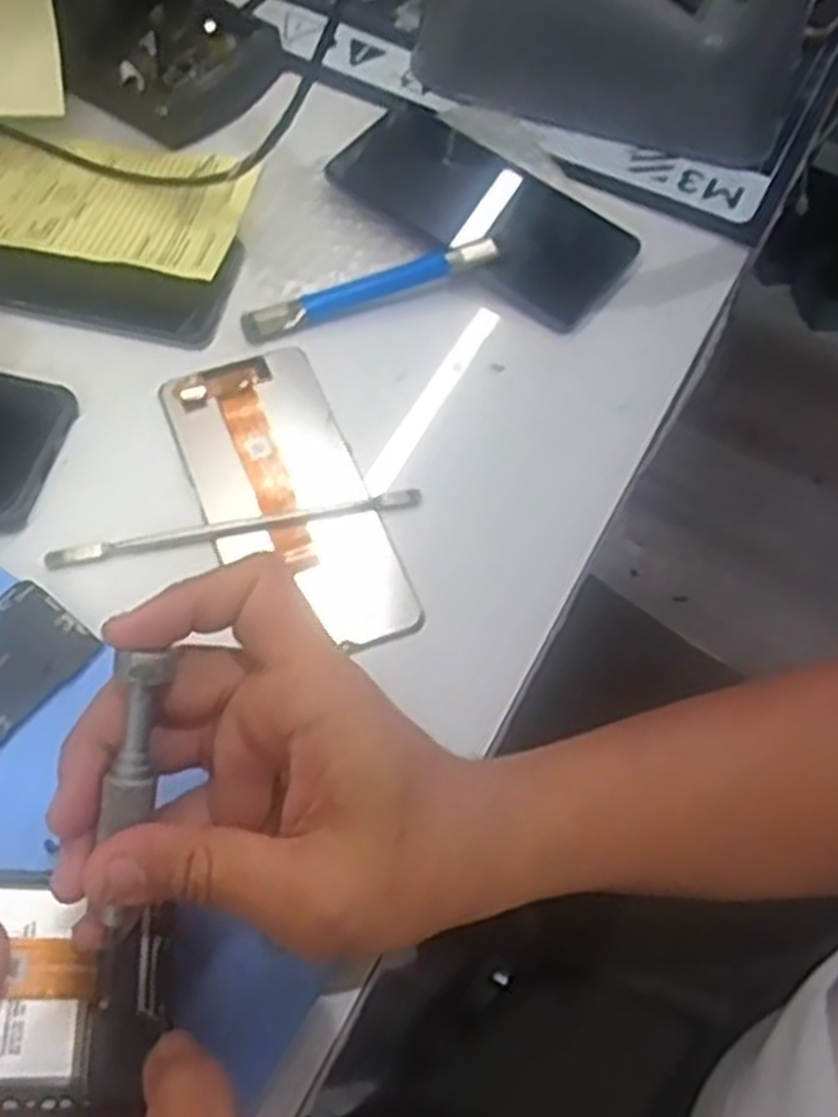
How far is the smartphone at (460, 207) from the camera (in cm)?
50.9
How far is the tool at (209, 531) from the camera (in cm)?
41.9
